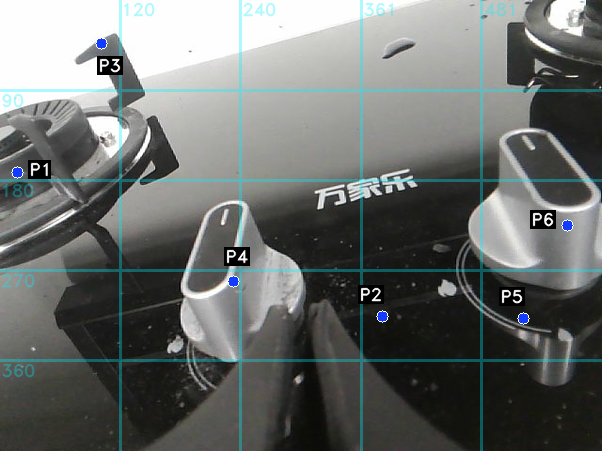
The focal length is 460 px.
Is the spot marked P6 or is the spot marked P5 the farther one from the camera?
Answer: the spot marked P5
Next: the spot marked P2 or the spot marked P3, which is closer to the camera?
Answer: the spot marked P2
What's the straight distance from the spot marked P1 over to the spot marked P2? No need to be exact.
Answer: 223 mm
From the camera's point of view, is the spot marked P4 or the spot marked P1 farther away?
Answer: the spot marked P1
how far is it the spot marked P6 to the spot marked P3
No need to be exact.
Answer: 345 mm
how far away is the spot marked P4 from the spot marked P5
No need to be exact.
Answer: 89 mm
